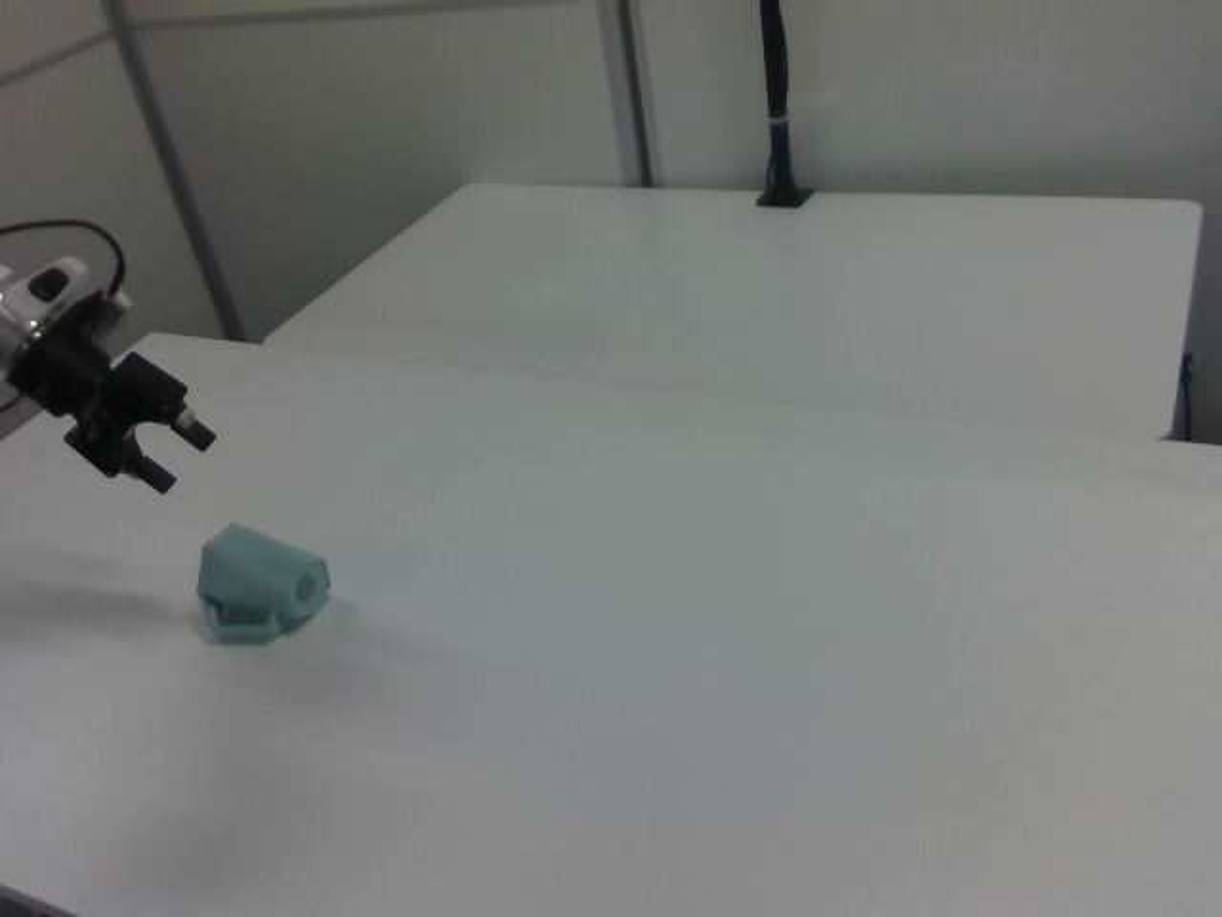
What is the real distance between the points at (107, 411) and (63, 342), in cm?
7.1
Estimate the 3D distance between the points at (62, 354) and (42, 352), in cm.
1.5
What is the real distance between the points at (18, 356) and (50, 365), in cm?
2.9
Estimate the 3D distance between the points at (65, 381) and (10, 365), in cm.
5.1
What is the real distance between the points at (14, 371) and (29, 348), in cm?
2.7
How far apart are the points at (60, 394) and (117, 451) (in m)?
0.086
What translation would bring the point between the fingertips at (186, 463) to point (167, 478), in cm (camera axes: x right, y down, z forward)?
-2.9, 1.5, 2.8
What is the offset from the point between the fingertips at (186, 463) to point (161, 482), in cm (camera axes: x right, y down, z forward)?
-3.2, 1.9, 2.3
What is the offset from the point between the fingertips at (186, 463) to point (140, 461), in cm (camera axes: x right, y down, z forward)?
-5.1, -0.2, 1.8
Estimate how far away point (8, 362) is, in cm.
101.9
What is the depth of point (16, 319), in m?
1.012
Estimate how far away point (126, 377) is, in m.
1.027
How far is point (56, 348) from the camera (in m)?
1.031
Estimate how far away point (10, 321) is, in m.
1.010
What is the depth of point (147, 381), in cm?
103.4
